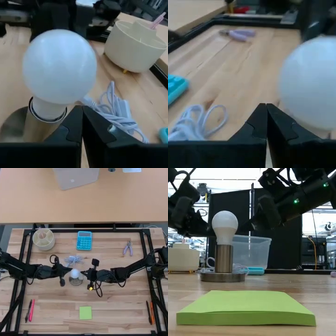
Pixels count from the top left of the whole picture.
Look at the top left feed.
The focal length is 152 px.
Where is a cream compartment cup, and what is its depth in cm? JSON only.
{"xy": [135, 44], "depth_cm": 36.1}
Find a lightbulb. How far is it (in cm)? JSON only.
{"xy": [58, 65], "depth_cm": 10.3}
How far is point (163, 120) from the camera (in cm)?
32.2
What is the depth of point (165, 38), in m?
0.801
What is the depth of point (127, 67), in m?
0.399
